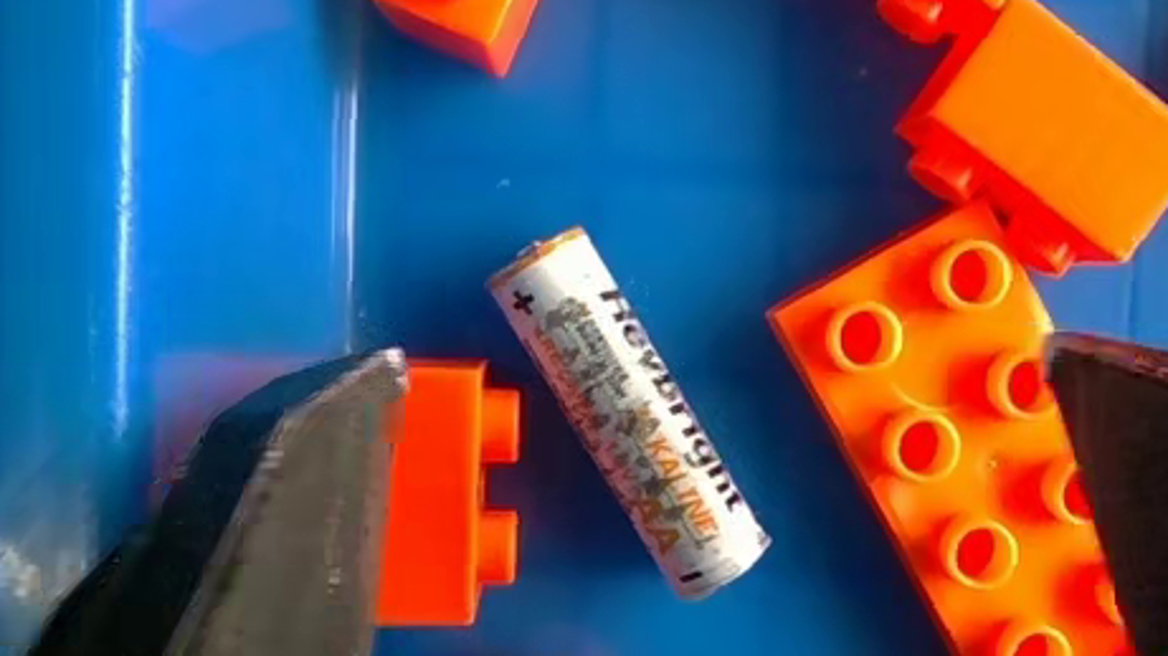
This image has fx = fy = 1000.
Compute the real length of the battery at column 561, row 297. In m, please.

Somewhere around 0.048 metres.

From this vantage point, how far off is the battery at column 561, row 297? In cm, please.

12.1 centimetres, roughly.

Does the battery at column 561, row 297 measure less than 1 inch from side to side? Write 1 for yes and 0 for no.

1

